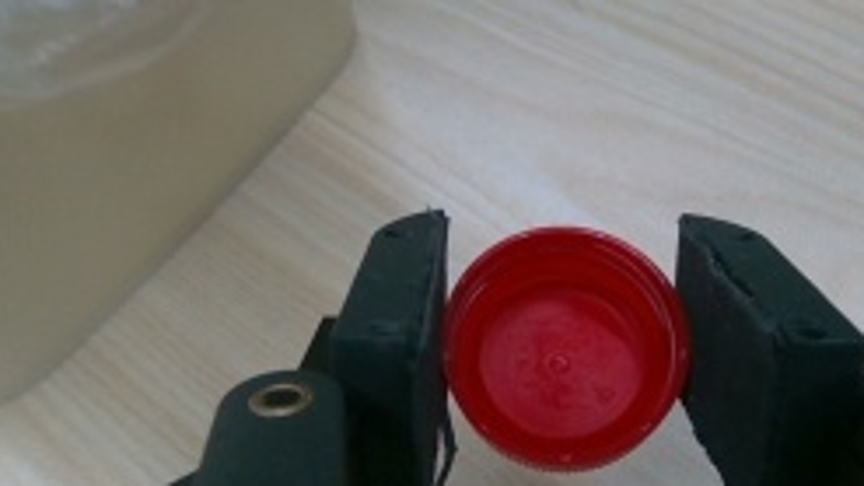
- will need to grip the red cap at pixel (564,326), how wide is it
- 2.9 centimetres
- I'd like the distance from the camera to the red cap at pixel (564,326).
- 9.4 centimetres
